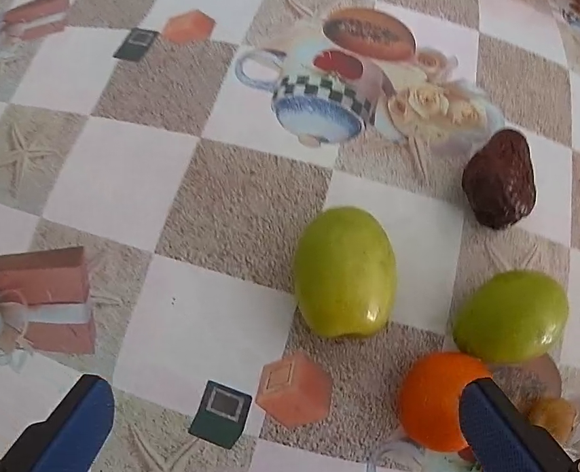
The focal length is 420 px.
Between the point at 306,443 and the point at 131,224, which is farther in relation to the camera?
the point at 131,224

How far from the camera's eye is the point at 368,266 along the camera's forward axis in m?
0.138

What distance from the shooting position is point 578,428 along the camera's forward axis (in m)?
0.151

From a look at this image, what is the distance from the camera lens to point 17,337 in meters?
0.158

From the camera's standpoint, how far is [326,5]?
218mm

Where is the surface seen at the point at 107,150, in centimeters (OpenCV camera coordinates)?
(-8.9, -4.3, 18.9)

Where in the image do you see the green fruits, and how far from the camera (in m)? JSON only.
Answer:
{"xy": [346, 272], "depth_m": 0.137}

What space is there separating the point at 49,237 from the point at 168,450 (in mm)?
111

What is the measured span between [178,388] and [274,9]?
20.5 centimetres

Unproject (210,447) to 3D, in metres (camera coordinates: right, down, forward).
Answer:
(-0.031, 0.083, 0.148)

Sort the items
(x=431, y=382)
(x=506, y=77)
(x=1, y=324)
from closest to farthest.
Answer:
(x=431, y=382) < (x=1, y=324) < (x=506, y=77)

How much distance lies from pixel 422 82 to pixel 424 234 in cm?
8.5

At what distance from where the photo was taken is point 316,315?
14.0 centimetres

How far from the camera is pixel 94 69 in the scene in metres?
0.204

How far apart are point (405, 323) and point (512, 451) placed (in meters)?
0.093

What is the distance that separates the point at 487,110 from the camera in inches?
7.89

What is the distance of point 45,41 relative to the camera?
0.212 meters

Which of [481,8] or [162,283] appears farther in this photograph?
[481,8]

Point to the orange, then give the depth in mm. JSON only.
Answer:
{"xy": [436, 407], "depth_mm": 129}
